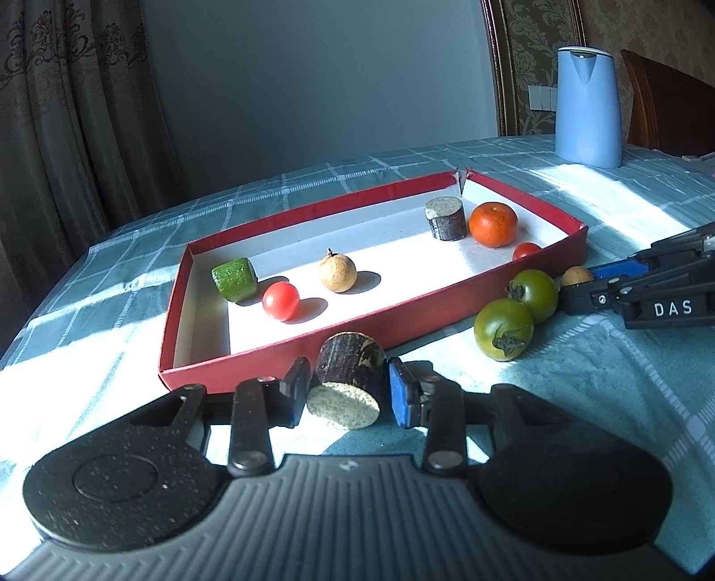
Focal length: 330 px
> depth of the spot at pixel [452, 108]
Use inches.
40.5 in.
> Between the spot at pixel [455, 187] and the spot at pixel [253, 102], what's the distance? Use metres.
1.007 m.
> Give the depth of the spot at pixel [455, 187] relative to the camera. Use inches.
14.6 in.
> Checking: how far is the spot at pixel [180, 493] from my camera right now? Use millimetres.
46 mm.
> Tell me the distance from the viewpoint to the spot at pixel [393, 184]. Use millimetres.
352 mm.
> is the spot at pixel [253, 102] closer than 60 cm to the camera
Nope.
